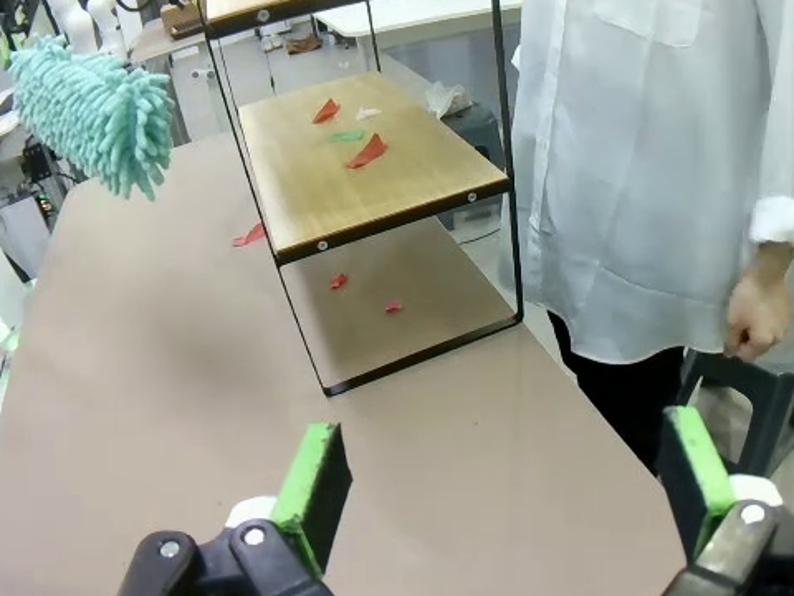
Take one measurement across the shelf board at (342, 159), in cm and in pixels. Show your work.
Actual size ~ 19.6 cm
Opposite edges: (257, 187), (444, 126)
Apparent size = sqrt((444 - 257)**2 + (187 - 126)**2) = 197 px
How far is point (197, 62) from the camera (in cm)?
403.8
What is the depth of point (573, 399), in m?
0.500
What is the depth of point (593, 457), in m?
0.447
